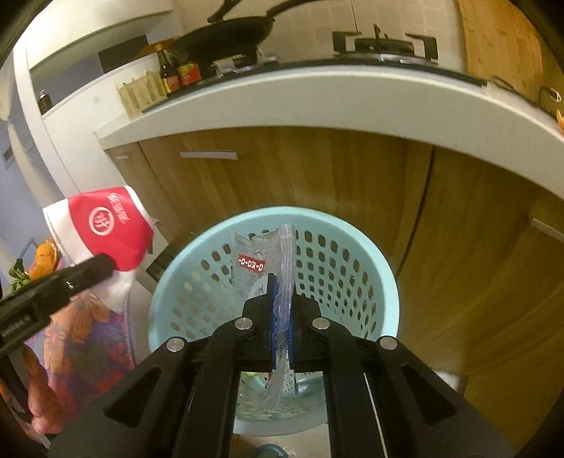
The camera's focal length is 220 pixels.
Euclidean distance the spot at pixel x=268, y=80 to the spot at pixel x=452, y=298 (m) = 0.384
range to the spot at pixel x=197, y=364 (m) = 0.063
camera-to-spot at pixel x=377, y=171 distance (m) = 0.201
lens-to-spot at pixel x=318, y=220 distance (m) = 0.274
